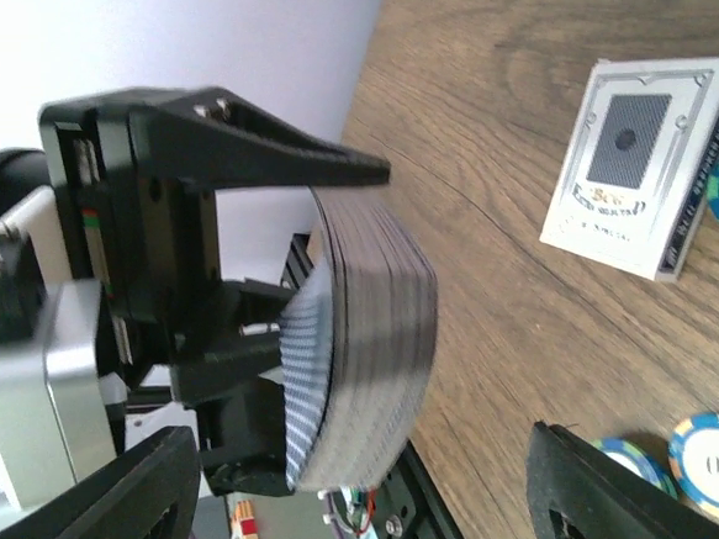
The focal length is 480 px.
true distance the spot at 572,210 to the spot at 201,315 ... 18.3 centimetres.
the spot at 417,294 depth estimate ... 10.0 centimetres.
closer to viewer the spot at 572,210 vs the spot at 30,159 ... The spot at 30,159.
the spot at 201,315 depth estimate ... 19.3 centimetres.
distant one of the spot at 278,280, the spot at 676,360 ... The spot at 278,280.
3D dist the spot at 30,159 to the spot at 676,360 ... 26.9 centimetres.
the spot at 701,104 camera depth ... 19.1 centimetres.
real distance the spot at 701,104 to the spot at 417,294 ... 16.8 centimetres.
